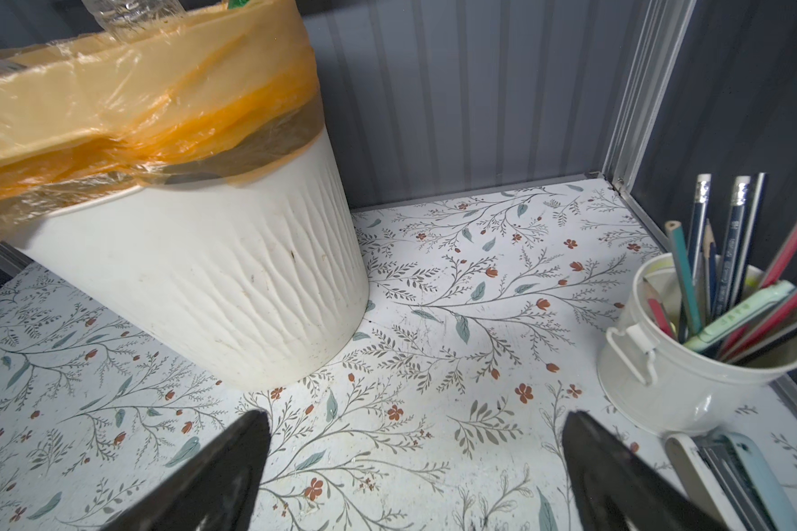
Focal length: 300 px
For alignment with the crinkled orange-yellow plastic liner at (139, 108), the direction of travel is left.
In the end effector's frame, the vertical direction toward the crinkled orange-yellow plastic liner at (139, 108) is up.
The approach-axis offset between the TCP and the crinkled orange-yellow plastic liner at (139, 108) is 10 cm.
